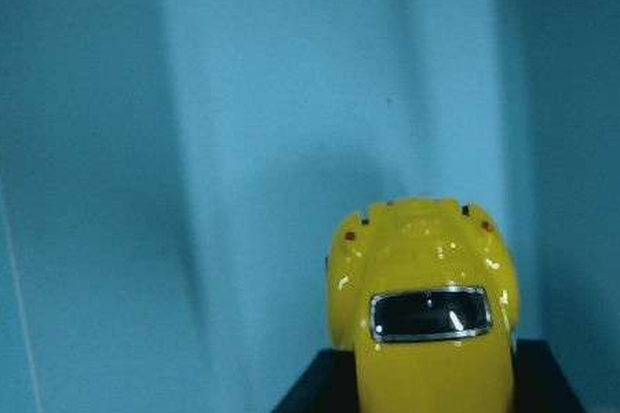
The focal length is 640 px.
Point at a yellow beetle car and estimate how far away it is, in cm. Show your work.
Location: (423, 298)
Edges: (331, 337), (511, 337)
Size in pixels = 511 − 331 = 180 px
Real size ≈ 4.4 cm
Depth = focal length × real size ÷ size in pixels = 640 × 4.4 ÷ 180 = 15.6 cm
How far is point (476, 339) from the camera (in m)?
0.14
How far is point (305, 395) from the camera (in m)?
0.13
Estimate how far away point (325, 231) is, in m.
0.20
